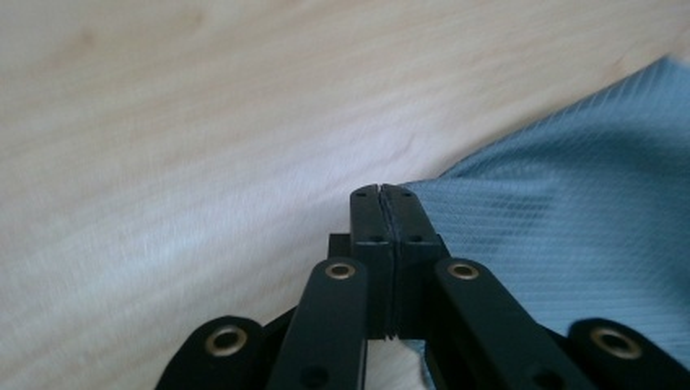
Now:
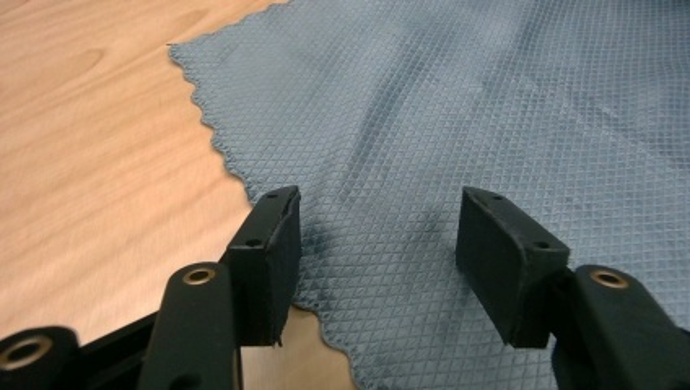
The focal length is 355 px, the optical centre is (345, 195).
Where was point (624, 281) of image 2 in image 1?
on the gripper
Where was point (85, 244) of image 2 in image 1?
[200, 231]
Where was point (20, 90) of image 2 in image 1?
[116, 43]
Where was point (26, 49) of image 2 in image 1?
out of view
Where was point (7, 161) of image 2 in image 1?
[111, 125]
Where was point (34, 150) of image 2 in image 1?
[138, 117]
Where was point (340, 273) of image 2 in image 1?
hidden
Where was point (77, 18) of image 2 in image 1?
out of view
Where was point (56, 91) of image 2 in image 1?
[154, 52]
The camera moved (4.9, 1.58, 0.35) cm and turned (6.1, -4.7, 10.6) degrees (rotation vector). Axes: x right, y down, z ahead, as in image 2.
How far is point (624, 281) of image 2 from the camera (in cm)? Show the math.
In image 1: it moves with the camera, so can't triangulate
Depth ≈ 6.0 cm
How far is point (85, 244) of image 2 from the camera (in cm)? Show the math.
In image 1: (200, 231)
Lens distortion: small
With the camera's turn undone = (200, 231) rotated by (-6.1, 4.7, -10.6) degrees = (243, 291)
Shift in x = 243 − 85 = 158 px
Pixels from centre = 243 − 345 = -102 px
Depth = (focal length × move right − pixels from centre × move ahead) ÷ shift = (355 × 4.9 − (-102) × 0.35) ÷ 158 = (1739.5 − (-35.7)) ÷ 158 = 1775.2 ÷ 158 = 11.2 cm
